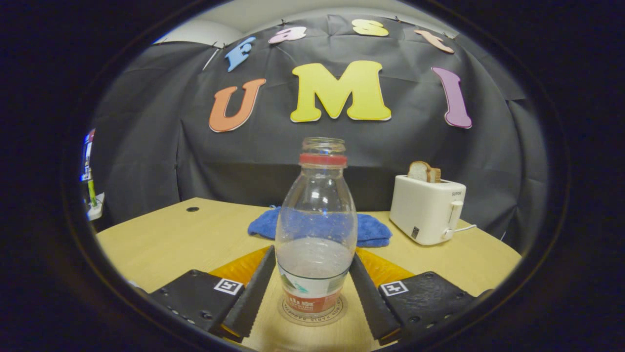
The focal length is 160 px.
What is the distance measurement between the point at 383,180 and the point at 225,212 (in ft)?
1.86

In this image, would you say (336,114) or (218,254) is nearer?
(218,254)

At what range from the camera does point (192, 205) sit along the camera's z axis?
531 mm

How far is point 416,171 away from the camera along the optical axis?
367mm

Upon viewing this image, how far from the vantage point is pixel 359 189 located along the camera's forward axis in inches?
20.09

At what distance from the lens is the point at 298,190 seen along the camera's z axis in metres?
0.11

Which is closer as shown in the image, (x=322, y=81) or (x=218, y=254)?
(x=218, y=254)

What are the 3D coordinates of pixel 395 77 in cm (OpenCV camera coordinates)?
(30.4, -43.3, 40.1)

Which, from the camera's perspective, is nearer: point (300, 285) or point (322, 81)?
point (300, 285)

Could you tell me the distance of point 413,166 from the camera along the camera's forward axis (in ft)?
1.27

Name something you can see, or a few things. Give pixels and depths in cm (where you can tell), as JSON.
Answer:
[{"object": "white toaster", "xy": [427, 210], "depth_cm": 26.9}, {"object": "clear water bottle", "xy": [316, 210]}, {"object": "round coaster", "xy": [312, 319]}]

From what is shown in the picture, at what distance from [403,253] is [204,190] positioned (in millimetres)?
890

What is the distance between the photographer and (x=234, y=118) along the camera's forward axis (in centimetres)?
60.2

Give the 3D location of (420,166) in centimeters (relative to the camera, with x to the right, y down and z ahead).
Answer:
(29.2, -4.1, 35.4)

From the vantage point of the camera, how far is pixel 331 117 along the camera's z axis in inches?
19.28

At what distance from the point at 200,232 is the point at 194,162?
1.899 feet

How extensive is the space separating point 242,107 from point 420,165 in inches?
29.00

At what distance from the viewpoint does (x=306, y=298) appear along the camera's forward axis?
10.5 centimetres
